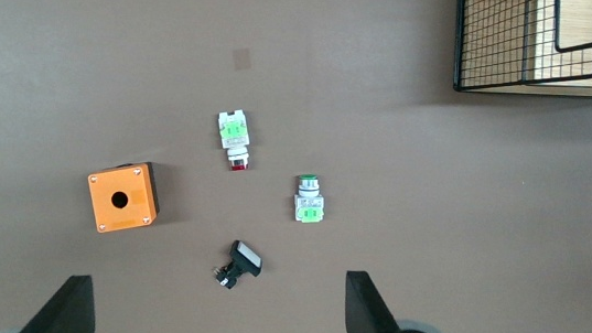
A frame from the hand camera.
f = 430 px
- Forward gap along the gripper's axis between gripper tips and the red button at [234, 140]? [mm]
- 430 millimeters
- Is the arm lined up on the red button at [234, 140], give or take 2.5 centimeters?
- Yes
